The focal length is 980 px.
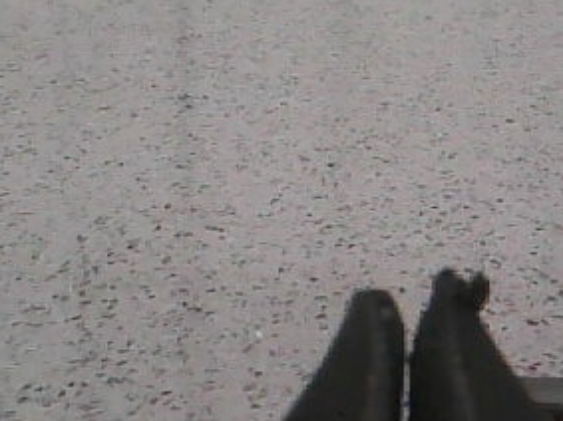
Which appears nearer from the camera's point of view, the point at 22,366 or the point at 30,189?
the point at 22,366

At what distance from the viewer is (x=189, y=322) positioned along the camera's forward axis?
0.272 meters

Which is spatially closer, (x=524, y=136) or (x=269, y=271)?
(x=269, y=271)

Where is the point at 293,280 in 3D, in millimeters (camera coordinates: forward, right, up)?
(285, 4, -20)

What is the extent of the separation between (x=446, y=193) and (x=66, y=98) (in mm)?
162

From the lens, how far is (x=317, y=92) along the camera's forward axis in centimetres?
39.3

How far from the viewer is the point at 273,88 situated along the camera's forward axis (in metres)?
0.396

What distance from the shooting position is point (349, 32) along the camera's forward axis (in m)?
0.445

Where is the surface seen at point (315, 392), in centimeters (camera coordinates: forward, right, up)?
(9.1, 0.3, -1.6)

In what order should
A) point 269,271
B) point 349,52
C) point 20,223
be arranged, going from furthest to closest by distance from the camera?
1. point 349,52
2. point 20,223
3. point 269,271

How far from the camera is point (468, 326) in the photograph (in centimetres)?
10.3

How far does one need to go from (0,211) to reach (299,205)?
9.3 centimetres

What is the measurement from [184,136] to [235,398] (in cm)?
14.0

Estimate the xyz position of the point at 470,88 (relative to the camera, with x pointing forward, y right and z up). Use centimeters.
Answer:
(38.8, 7.6, 4.9)

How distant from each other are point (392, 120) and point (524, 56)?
8.6cm

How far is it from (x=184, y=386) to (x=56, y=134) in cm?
15.0

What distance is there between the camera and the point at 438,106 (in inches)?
14.78

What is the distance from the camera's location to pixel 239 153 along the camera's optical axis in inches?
13.80

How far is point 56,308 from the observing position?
0.281 metres

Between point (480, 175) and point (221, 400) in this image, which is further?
point (480, 175)

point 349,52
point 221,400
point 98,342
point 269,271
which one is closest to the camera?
point 221,400

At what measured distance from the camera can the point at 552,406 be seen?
0.230 metres
